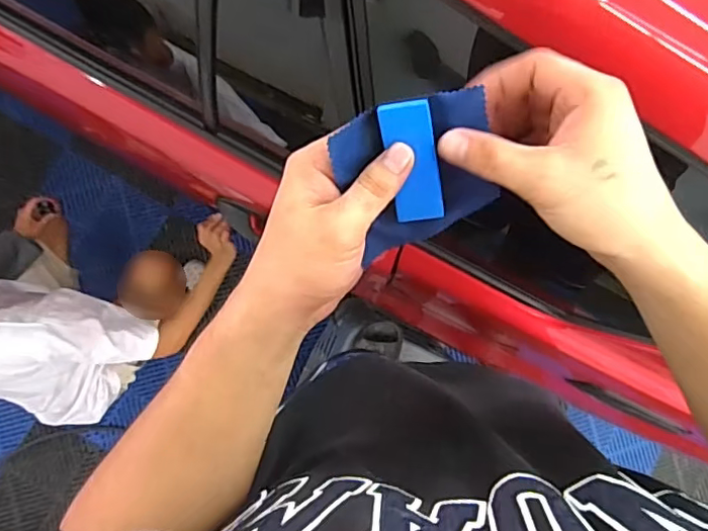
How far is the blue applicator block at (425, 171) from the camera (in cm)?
32.2
